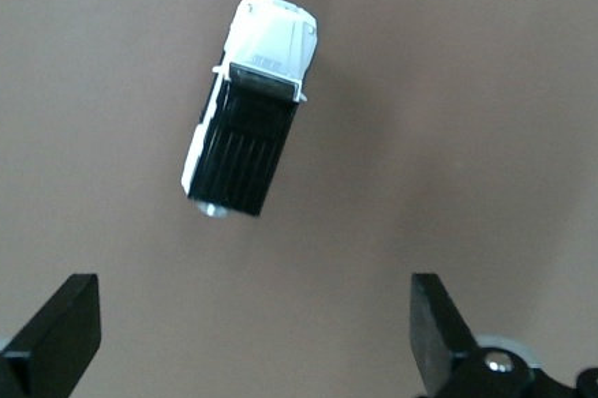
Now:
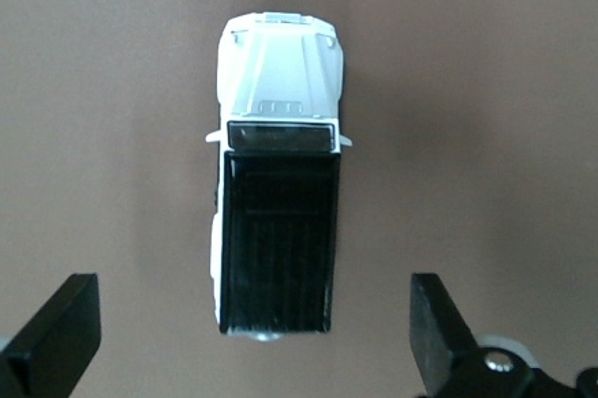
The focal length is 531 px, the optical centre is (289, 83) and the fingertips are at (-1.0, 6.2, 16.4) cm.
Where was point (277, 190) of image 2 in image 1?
[251, 114]
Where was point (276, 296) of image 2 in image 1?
[232, 183]
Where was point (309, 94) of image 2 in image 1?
[288, 60]
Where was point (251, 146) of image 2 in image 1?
[242, 81]
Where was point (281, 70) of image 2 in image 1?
[274, 38]
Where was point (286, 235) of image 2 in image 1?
[249, 145]
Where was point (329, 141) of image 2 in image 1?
[293, 93]
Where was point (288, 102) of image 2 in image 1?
[273, 61]
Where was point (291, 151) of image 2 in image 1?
[267, 92]
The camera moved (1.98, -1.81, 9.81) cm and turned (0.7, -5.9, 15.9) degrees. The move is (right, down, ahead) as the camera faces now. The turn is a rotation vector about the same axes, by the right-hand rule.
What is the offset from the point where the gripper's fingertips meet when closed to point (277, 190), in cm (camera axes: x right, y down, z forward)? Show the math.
In image 1: (251, 114)
Lens distortion: small
Without the rotation = (251, 114) rotated by (-0.7, 5.9, -15.9) degrees = (316, 122)
Disparity in y = 122 - 190 = -68 px
Pixels from centre = 122 - 83 = 39 px
Depth = (focal length * move down - pixels from centre * move ahead) / disparity = (531 * (-1.81) - 39 * 9.81) / (-68) = (-961.11 - 382.59) / (-68) = -1343.7 / (-68) = 19.8 cm
Right of the camera = (x - centre x) * depth / focal length = (277 - 289) * 19.8 / 531 = -0.4 cm
Down from the camera = (y - centre y) * depth / focal length = (190 - 83) * 19.8 / 531 = 4.0 cm
From the fingertips = (right, down, depth) - fingertips = (-0.4, 4.0, 19.8) - (-1.0, 6.2, 16.4) = (0.6, -2.2, 3.4) cm
Between the fingers? no
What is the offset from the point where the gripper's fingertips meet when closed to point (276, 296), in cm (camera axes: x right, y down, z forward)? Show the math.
In image 1: (232, 183)
Lens distortion: small
Without the rotation = (232, 183) rotated by (-0.7, 5.9, -15.9) degrees = (317, 194)
Disparity in y = 194 - 296 = -102 px
Pixels from centre = 194 - 83 = 111 px
Depth = (focal length * move down - pixels from centre * move ahead) / disparity = (531 * (-1.81) - 111 * 9.81) / (-102) = (-961.11 - 1088.91) / (-102) = -2050.02 / (-102) = 20.1 cm
Right of the camera = (x - centre x) * depth / focal length = (276 - 289) * 20.1 / 531 = -0.5 cm
Down from the camera = (y - centre y) * depth / focal length = (296 - 83) * 20.1 / 531 = 8.1 cm
From the fingertips = (right, down, depth) - fingertips = (-0.5, 8.1, 20.1) - (-1.0, 6.2, 16.4) = (0.5, 1.9, 3.7) cm
Between the fingers? no
